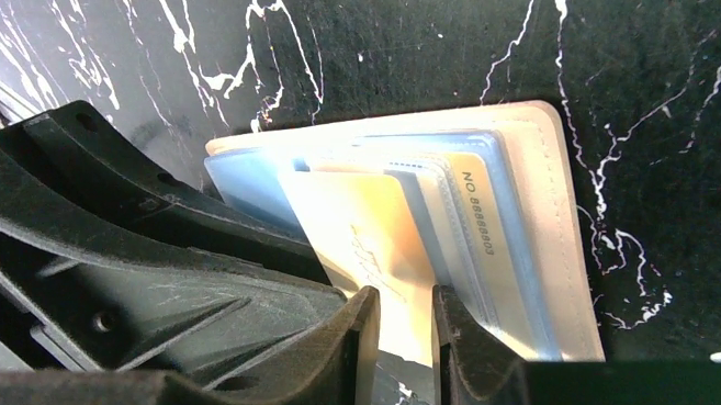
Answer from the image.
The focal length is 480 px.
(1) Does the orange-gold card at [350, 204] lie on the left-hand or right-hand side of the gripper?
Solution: left
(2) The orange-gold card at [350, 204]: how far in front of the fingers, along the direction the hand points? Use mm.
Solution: 25 mm
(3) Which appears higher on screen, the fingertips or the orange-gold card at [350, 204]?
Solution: the orange-gold card at [350, 204]
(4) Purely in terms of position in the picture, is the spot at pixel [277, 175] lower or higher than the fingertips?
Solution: higher
